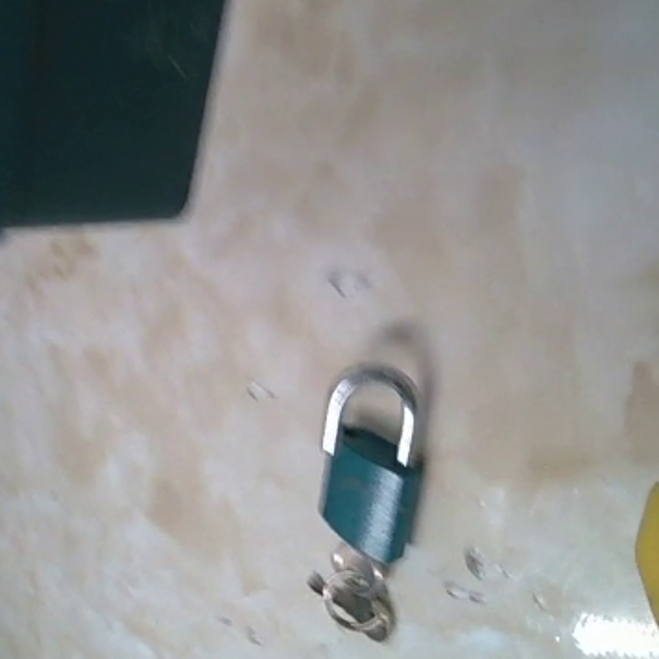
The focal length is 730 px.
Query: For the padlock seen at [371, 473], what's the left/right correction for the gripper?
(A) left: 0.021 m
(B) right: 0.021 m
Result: (B) right: 0.021 m
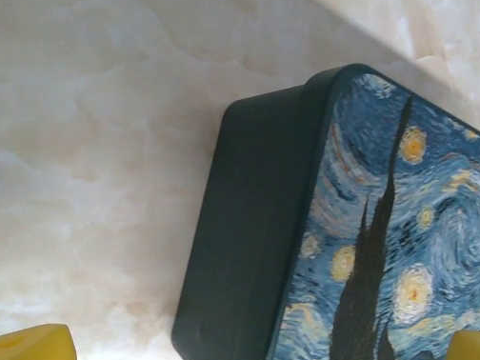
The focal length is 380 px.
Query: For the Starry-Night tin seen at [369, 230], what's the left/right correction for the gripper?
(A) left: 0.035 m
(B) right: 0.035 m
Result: (B) right: 0.035 m
